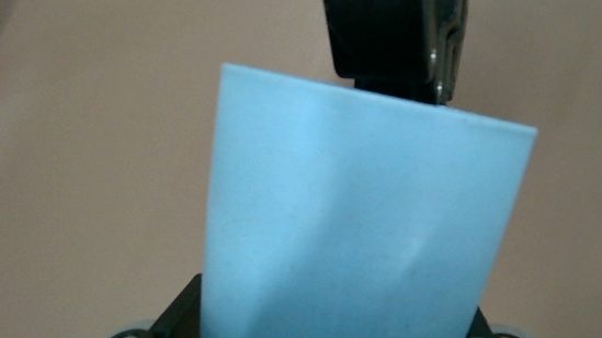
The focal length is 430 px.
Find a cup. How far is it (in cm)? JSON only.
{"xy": [359, 205], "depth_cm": 8.2}
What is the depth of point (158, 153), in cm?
49.3
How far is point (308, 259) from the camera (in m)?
0.085
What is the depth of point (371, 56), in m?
0.112
